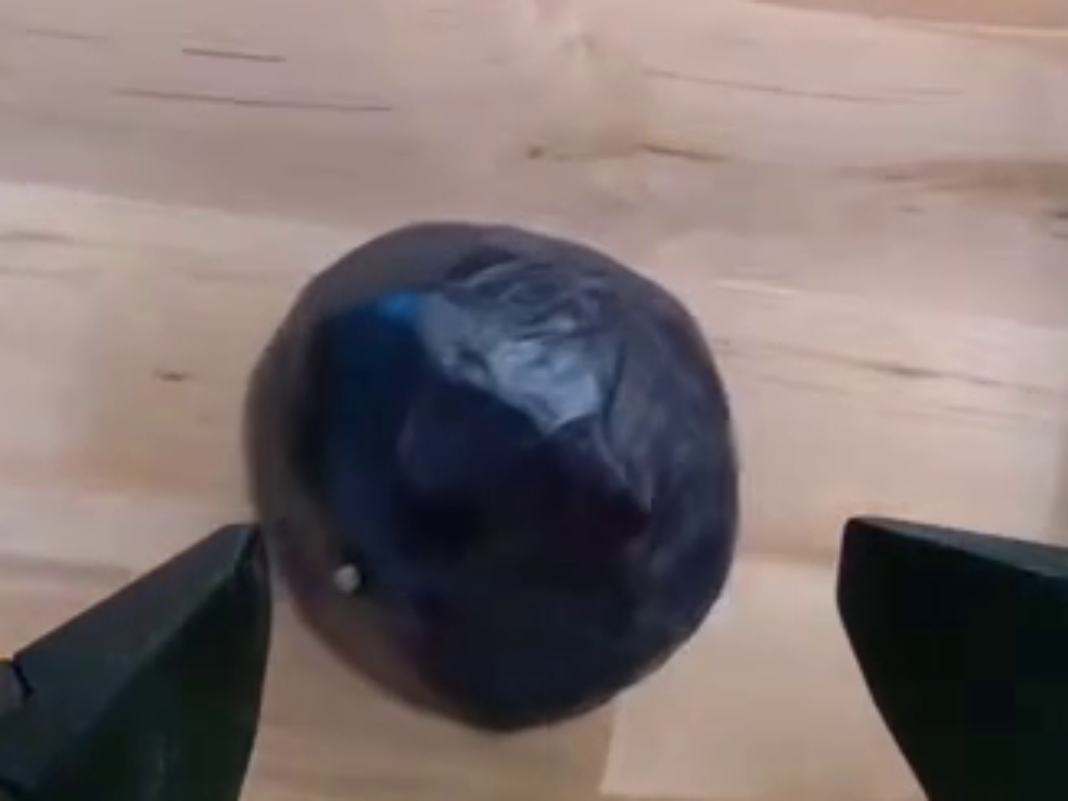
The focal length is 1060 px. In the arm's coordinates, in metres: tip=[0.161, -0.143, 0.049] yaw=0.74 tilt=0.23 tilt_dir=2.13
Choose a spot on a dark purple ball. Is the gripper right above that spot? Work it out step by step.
Dark purple ball: at (493, 477)
Where the gripper would land: (550, 541)
Error right in the image ≈ -0.006 m
Error up in the image ≈ 0.007 m
Image right, in the arm's axes = (cos(yaw), sin(yaw)) = (cos(0.74), sin(0.74)) = (0.738, 0.674)
Image up, in the arm's axes = (-sin(yaw), cos(yaw)) = (-0.674, 0.738)
Move = error right × image right + error up × image up = -0.006 × (0.738, 0.674) + 0.007 × (-0.674, 0.738) = (-0.009, 0.001) m
Goal = tip + move = (0.161, -0.143) + (-0.009, 0.001) = (0.152, -0.142) m
Distance to move = √((-0.009)² + 0.001²) = 0.009 m
Lined up (within 0.02 m)? 0.009 < 0.02, so yes
